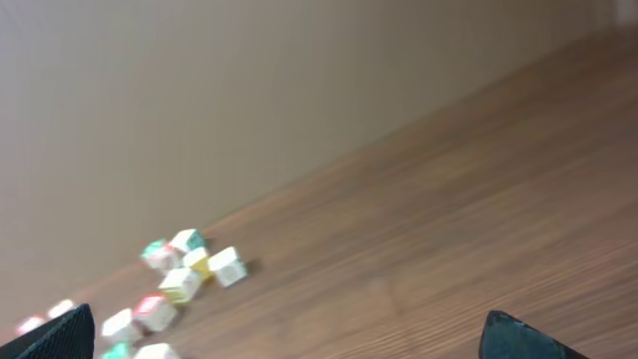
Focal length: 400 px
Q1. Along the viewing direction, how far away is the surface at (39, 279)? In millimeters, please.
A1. 632 mm

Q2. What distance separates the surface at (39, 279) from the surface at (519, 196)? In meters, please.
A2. 0.714 m

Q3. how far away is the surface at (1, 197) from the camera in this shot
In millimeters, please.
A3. 572 mm

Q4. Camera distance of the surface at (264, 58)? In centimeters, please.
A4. 56.3 cm

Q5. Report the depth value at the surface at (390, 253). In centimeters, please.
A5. 39.4 cm

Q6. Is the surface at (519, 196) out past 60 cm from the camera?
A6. no

